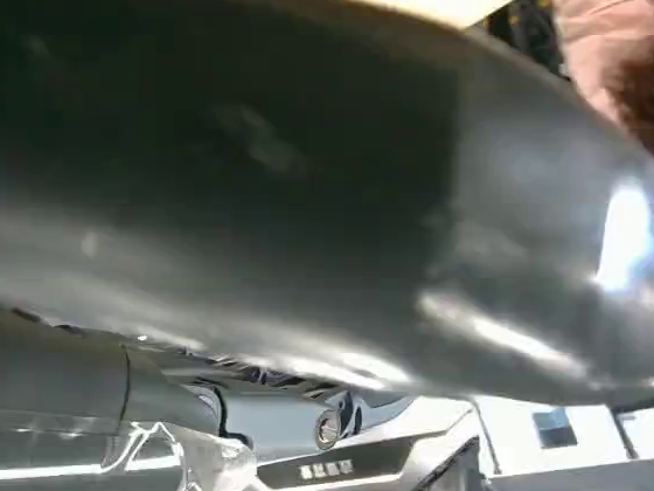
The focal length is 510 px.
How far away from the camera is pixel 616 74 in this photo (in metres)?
0.824

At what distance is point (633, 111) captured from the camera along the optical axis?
2.660ft

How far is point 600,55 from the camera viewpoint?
2.695ft

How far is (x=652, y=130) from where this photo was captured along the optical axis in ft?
2.620

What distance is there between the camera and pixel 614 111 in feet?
2.760
